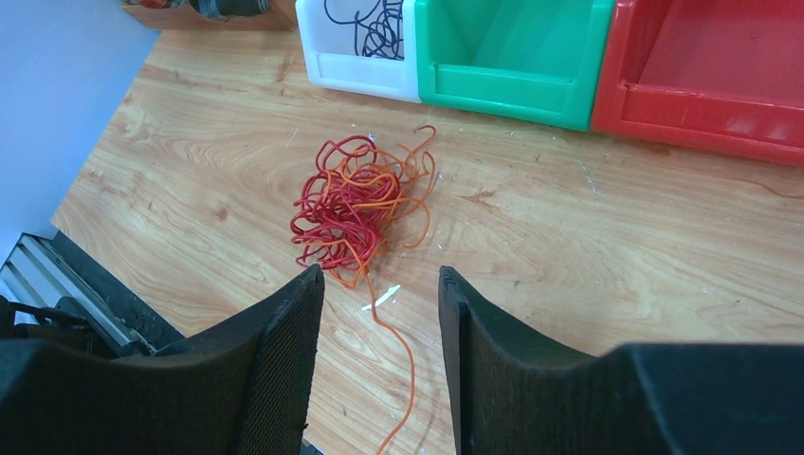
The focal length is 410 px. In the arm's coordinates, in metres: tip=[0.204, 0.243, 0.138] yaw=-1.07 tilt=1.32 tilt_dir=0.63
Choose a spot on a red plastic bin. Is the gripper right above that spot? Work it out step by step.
Red plastic bin: pixel (679, 66)
Where the gripper would land: (480, 332)
Offset right in the image ≈ 0.142 m
Offset up in the image ≈ 0.149 m
Image right, in the arm's axes = (cos(yaw), sin(yaw)) = (cos(-1.07), sin(-1.07)) = (0.480, -0.877)
Image up, in the arm's axes = (-sin(yaw), cos(yaw)) = (0.877, 0.480)
Move = offset right × image right + offset up × image up = 0.142 × (0.480, -0.877) + 0.149 × (0.877, 0.480) = (0.199, -0.053) m
Goal = tip + move = (0.204, 0.243) + (0.199, -0.053) = (0.403, 0.190) m
Length of the move = √(0.199² + (-0.053)²) = 0.206 m
Lined up (within 0.02 m)? 0.206 ≥ 0.02, so no
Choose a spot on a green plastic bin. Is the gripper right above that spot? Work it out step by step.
Green plastic bin: pixel (509, 51)
Where the gripper would land: (480, 332)
Offset right in the image ≈ 0.044 m
Offset up in the image ≈ 0.207 m
Image right, in the arm's axes = (cos(yaw), sin(yaw)) = (cos(-1.07), sin(-1.07)) = (0.480, -0.877)
Image up, in the arm's axes = (-sin(yaw), cos(yaw)) = (0.877, 0.480)
Move = offset right × image right + offset up × image up = 0.044 × (0.480, -0.877) + 0.207 × (0.877, 0.480) = (0.203, 0.061) m
Goal = tip + move = (0.204, 0.243) + (0.203, 0.061) = (0.407, 0.304) m
Length of the move = √(0.203² + 0.061²) = 0.212 m
Lined up (within 0.02 m)? 0.212 ≥ 0.02, so no
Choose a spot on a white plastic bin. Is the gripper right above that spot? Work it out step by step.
White plastic bin: pixel (375, 76)
Where the gripper would land: (480, 332)
Offset right in the image ≈ -0.055 m
Offset up in the image ≈ 0.194 m
Image right, in the arm's axes = (cos(yaw), sin(yaw)) = (cos(-1.07), sin(-1.07)) = (0.480, -0.877)
Image up, in the arm's axes = (-sin(yaw), cos(yaw)) = (0.877, 0.480)
Move = offset right × image right + offset up × image up = -0.055 × (0.480, -0.877) + 0.194 × (0.877, 0.480) = (0.144, 0.141) m
Goal = tip + move = (0.204, 0.243) + (0.144, 0.141) = (0.348, 0.384) m
Length of the move = √(0.144² + 0.141²) = 0.202 m
Lined up (within 0.02 m)? 0.202 ≥ 0.02, so no
